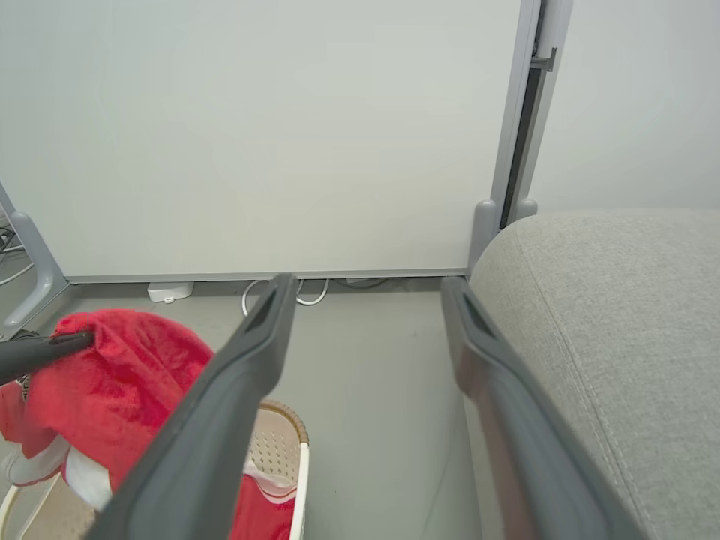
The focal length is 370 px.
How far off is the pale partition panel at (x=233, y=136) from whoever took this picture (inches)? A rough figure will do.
25 inches.

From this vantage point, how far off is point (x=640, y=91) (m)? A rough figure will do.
0.56 metres.

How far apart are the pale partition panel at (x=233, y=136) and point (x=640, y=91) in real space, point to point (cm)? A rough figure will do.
69 centimetres.

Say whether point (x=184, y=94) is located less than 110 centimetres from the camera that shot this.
Yes.

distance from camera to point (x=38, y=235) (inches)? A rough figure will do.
30 inches.

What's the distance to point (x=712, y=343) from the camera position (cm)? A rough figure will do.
23 centimetres.

